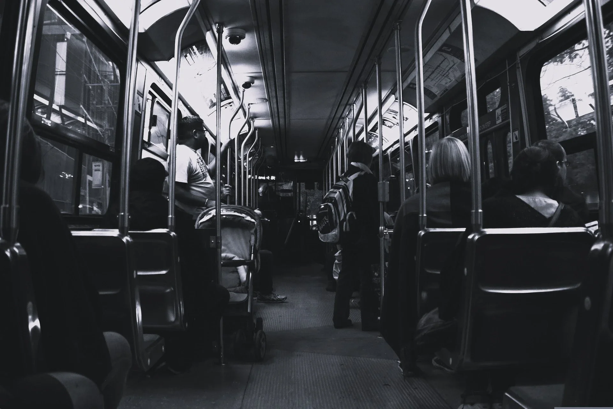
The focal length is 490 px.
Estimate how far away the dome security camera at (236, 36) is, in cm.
435.9
